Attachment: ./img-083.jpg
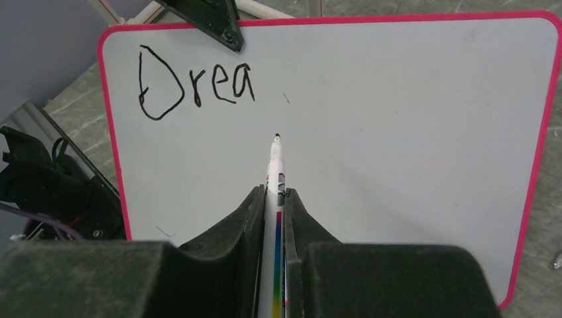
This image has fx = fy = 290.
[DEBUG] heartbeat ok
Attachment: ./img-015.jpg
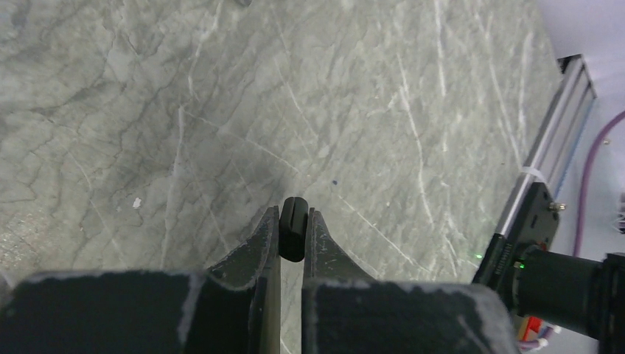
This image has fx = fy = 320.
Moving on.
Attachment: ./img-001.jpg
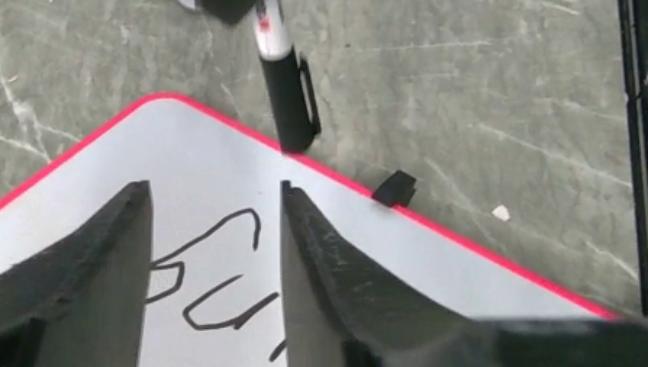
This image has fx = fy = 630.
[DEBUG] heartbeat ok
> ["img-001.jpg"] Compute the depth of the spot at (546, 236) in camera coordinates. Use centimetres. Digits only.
39.2
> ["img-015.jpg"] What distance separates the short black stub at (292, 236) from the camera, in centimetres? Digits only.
12.1
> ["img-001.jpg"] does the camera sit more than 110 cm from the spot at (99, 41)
No.
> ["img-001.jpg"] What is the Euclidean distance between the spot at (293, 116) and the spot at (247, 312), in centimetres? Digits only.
14.5
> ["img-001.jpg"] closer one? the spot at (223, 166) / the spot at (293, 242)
spot at (293, 242)
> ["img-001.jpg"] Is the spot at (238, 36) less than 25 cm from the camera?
No.
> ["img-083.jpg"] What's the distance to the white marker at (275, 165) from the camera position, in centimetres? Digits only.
16.0
